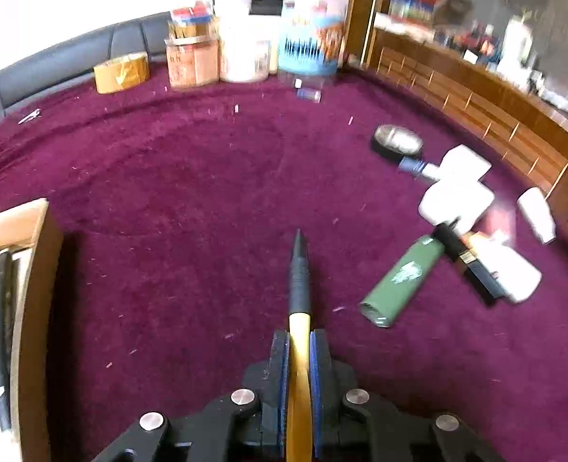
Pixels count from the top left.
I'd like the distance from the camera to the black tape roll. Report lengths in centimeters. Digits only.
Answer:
29
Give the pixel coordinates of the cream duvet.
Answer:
Not in the image
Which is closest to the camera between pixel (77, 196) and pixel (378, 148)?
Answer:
pixel (77, 196)
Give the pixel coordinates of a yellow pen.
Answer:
(298, 373)
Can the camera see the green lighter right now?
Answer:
Yes
